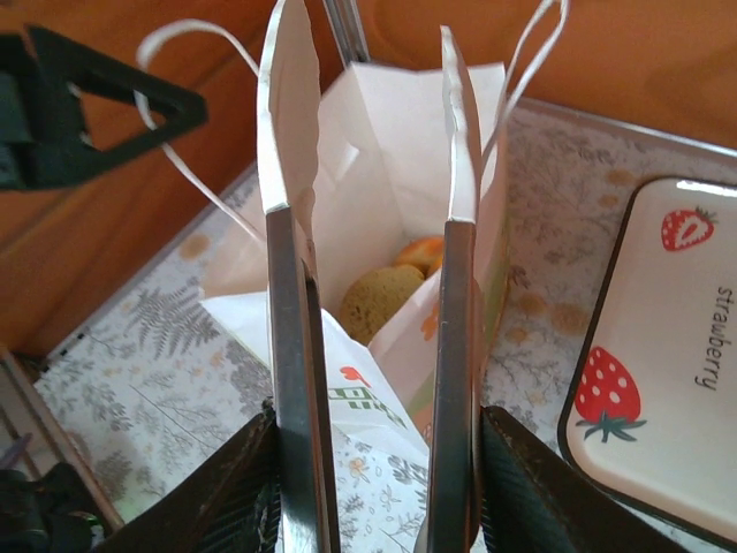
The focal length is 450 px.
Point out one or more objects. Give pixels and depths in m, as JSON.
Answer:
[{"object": "brown bun", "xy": [380, 300], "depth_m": 0.361}, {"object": "strawberry-print tray", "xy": [679, 370], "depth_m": 0.402}]

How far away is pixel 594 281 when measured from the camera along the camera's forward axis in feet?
1.546

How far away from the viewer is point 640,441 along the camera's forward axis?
0.380 meters

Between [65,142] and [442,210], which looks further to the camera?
[442,210]

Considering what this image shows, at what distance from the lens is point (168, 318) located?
23.14 inches

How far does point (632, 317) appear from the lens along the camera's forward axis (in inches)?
17.21

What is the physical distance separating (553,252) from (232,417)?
40.0 centimetres

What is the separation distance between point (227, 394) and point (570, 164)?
0.500 meters

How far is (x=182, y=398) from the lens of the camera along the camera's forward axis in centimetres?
51.8

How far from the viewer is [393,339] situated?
0.205 m

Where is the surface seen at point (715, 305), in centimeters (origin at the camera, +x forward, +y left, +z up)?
(42.5, -33.1, -2.4)

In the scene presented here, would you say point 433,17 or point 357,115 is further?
point 433,17

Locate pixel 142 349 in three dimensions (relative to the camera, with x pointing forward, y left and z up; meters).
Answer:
(0.571, 0.292, -0.088)

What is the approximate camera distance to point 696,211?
1.572ft

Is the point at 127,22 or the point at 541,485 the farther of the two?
the point at 127,22

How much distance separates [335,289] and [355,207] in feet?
0.226

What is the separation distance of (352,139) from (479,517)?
11.86 inches

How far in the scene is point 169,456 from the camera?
1.586ft
